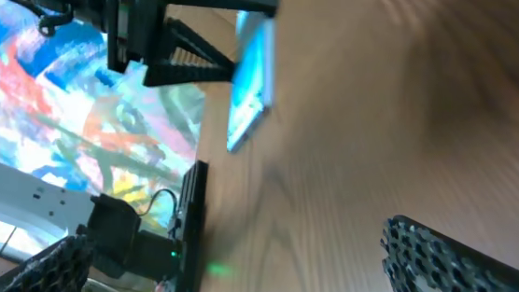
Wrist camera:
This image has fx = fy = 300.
Operator: What is the vertical displacement of the phone at x=252, y=90 from the gripper axis in the gripper's own frame, in cm? Spell it out.
Robot: Up by two centimetres.
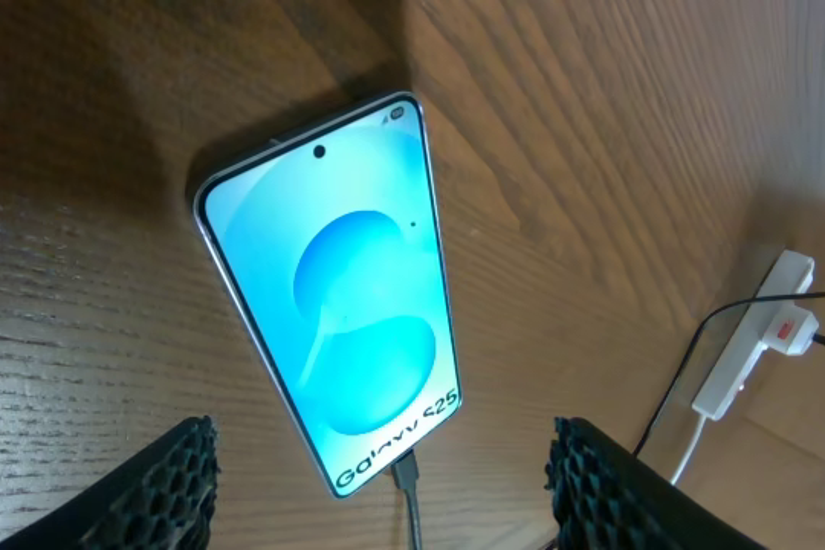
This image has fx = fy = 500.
Operator: What is the vertical displacement of the phone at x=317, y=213 from the gripper axis in the gripper's own frame, in cm? Spell it out.
Robot: Up by three centimetres.
